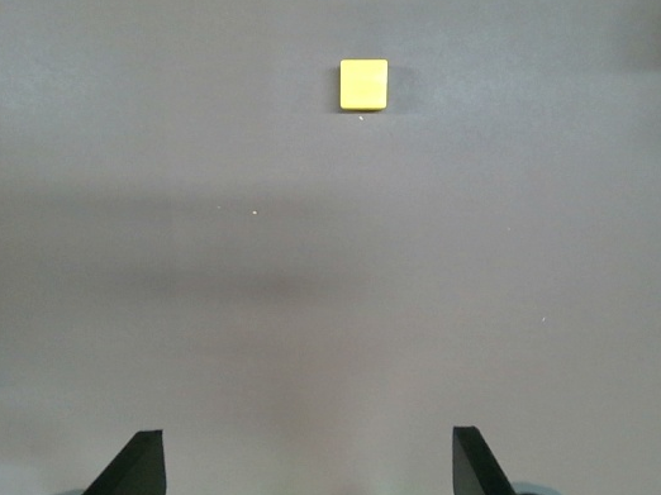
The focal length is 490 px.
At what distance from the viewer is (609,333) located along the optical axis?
2.027 ft

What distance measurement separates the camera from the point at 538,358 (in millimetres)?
633

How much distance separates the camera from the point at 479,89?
563 mm

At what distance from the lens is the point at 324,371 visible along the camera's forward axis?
0.66 m

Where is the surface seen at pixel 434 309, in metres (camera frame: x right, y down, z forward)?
(0.135, 0.080, 0.628)

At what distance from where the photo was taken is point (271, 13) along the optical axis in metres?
0.56

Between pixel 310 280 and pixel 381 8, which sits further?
pixel 310 280

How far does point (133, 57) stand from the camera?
0.58m

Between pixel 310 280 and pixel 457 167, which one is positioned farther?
pixel 310 280

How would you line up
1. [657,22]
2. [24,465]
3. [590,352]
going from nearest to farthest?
1. [657,22]
2. [590,352]
3. [24,465]

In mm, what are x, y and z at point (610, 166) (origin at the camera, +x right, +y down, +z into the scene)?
(332, -96, 571)

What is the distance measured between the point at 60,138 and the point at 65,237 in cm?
12.6

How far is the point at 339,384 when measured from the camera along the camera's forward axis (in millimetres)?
663

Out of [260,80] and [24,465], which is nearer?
[260,80]

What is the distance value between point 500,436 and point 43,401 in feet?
2.14

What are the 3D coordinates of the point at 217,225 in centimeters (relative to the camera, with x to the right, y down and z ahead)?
(-14.3, -2.7, 62.4)

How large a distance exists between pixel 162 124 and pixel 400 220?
0.31 meters

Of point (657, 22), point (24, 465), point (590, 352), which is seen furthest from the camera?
point (24, 465)

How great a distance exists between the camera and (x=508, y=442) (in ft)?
2.18

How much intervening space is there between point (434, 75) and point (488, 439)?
48.6cm

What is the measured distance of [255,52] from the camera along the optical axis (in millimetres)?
573

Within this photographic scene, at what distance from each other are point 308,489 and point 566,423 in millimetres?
376

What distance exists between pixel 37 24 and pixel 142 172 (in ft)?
0.67
